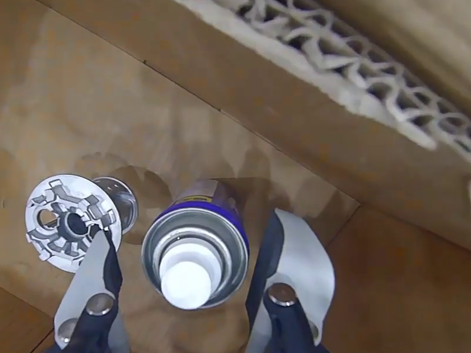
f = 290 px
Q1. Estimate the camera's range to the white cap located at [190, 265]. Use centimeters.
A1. About 8.9 centimeters.

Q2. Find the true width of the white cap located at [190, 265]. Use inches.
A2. About 0.8 inches.

